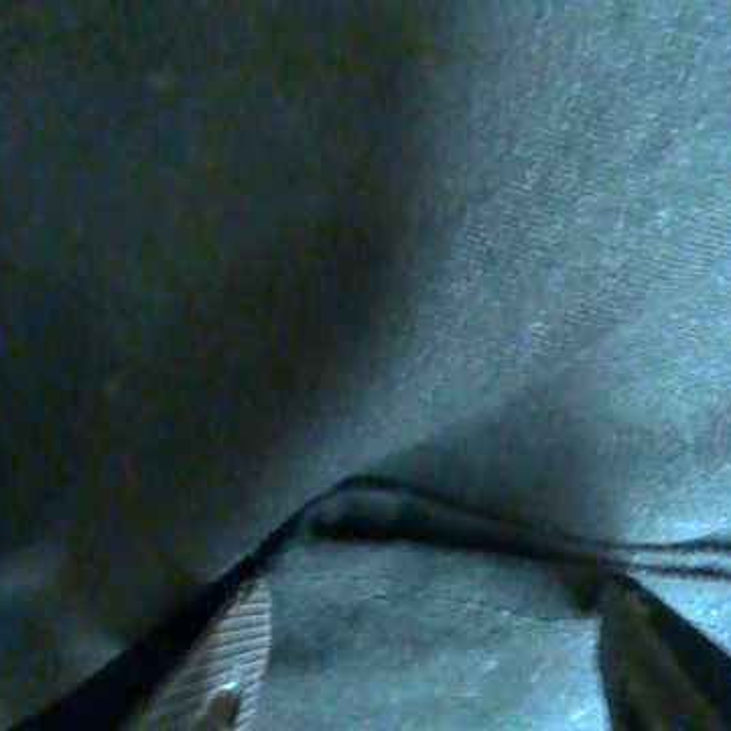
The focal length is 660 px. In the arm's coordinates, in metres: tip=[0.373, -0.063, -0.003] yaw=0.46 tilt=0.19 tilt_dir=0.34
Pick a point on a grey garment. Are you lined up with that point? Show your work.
Grey garment: at (618, 264)
Spot straight below the gripper: (425, 579)
Error right in the image ≈ 0.025 m
Error up in the image ≈ 0.048 m
Image right, in the arm's axes = (cos(yaw), sin(yaw)) = (cos(0.46), sin(0.46)) = (0.896, 0.444)
Image up, in the arm's axes = (-sin(yaw), cos(yaw)) = (-0.444, 0.896)
Move = error right × image right + error up × image up = 0.025 × (0.896, 0.444) + 0.048 × (-0.444, 0.896) = (0.001, 0.054) m
New position = tip + move = (0.373, -0.063) + (0.001, 0.054) = (0.374, -0.009) m
Distance to move = √(0.001² + 0.054²) = 0.054 m
Lined up (within 0.02 m)? 0.054 ≥ 0.02, so no
